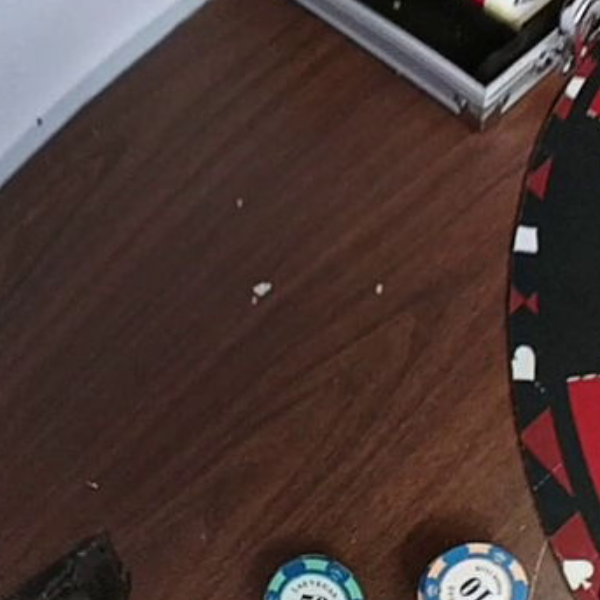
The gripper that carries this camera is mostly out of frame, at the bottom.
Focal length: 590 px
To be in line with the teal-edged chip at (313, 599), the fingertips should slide 2.0 centimeters left.
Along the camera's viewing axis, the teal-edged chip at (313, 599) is 21.2 centimeters out.
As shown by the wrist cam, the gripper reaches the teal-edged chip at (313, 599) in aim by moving down.
